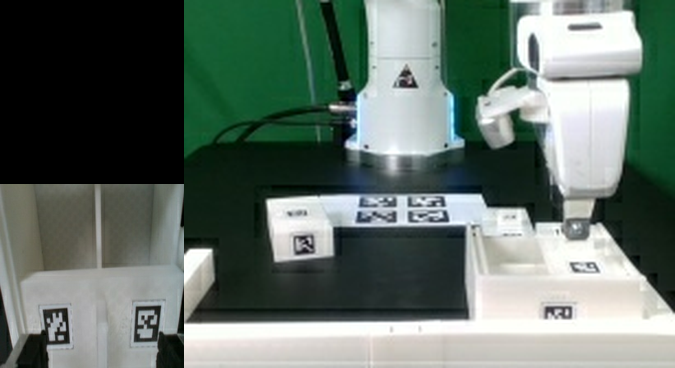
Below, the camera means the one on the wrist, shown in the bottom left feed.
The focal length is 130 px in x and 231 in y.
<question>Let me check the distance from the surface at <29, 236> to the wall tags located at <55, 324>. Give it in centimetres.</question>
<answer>Roughly 5.2 cm</answer>
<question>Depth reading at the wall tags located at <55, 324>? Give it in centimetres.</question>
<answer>Roughly 10.2 cm</answer>
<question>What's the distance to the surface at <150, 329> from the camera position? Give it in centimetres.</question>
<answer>Roughly 10.4 cm</answer>
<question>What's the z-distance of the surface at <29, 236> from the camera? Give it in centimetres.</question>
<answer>Roughly 11.7 cm</answer>
